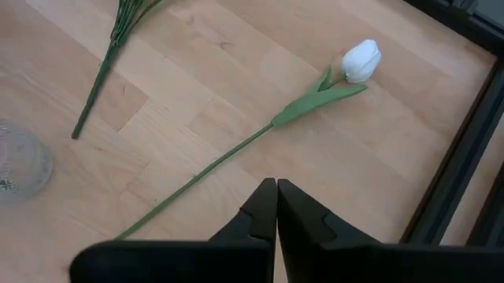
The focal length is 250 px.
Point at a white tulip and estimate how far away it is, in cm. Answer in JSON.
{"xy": [363, 57], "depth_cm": 25.9}
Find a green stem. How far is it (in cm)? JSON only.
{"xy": [156, 211], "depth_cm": 23.4}
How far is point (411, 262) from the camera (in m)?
0.035
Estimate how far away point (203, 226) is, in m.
0.233
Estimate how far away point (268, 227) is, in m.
0.063
